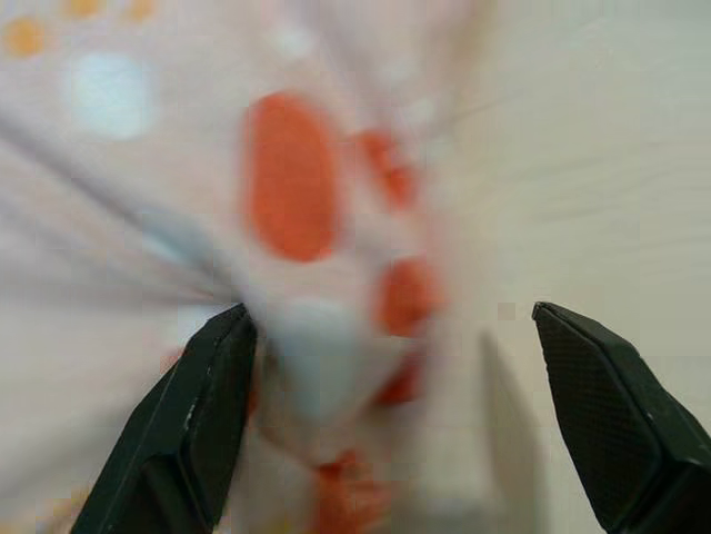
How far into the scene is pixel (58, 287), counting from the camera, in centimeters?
The camera is 9.6 centimeters from pixel (58, 287).
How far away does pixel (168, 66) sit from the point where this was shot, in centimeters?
9.1 centimeters.
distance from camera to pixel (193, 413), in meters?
It's roughly 0.070 meters from the lens.
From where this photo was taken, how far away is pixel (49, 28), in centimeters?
It's 8.6 centimeters away.
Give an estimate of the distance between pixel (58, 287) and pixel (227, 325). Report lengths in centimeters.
approx 4.1 centimeters
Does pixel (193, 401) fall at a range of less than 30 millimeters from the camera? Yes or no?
No
